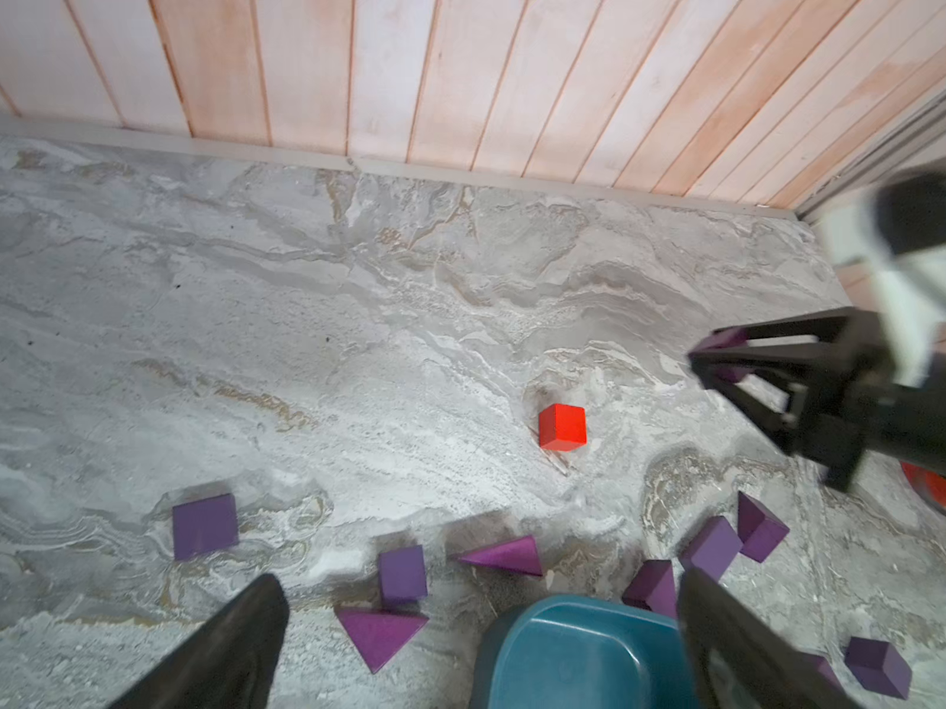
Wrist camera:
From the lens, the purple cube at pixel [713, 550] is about 343 mm away.
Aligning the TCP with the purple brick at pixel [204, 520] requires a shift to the left.
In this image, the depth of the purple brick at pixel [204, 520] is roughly 236 mm.
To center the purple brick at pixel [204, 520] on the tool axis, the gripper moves 164 mm to the left and 97 mm down.
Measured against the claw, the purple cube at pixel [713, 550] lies right.
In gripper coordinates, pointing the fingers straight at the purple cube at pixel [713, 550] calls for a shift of 201 mm to the right and 203 mm down.
